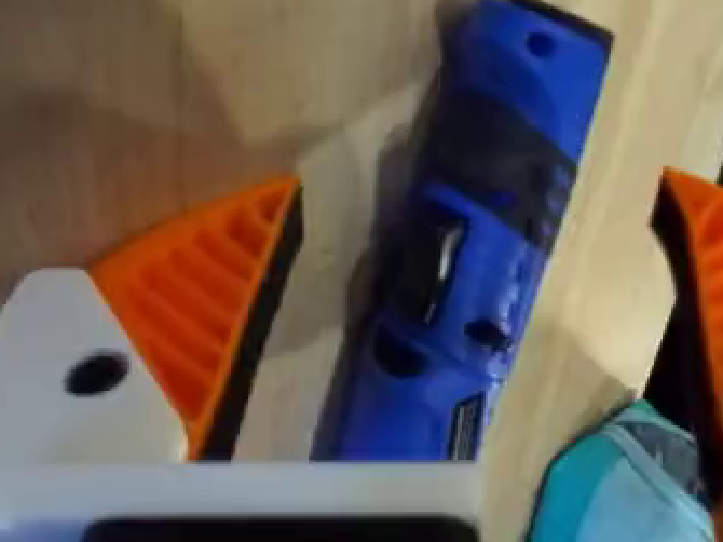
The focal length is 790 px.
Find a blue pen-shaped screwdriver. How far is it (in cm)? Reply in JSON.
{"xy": [471, 253], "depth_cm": 20.6}
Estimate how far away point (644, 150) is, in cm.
30.6
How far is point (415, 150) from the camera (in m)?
0.22
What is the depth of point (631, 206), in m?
0.32
